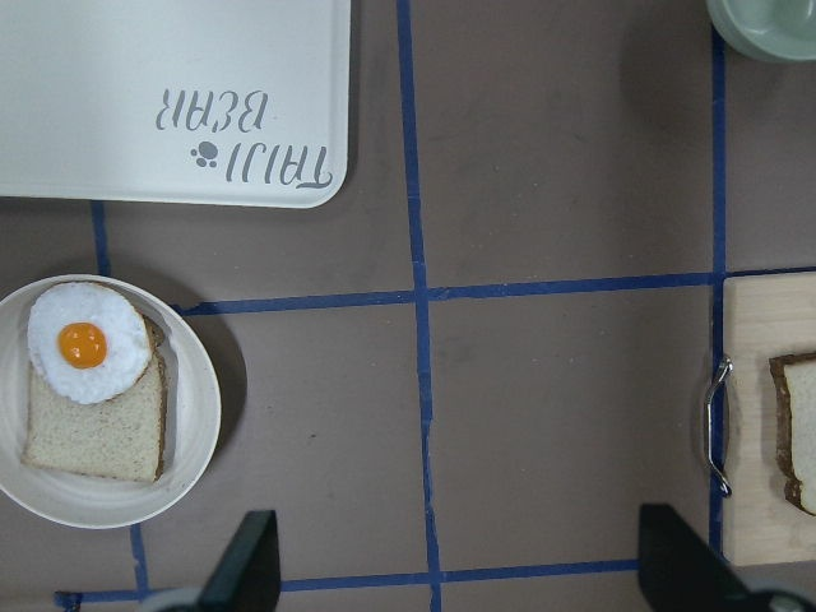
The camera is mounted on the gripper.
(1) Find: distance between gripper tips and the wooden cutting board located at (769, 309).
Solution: The fingertips are 15.8 inches from the wooden cutting board.
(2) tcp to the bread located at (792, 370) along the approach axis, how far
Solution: Roughly 11.5 inches.
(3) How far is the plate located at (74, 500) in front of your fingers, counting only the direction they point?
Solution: 11.7 inches forward.
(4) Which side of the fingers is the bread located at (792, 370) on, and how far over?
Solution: Around 11.0 inches right.
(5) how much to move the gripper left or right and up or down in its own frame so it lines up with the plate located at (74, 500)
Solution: The sideways and vertical offset from the gripper's axis to the plate located at (74, 500) is 11.0 inches left and 5.2 inches down.
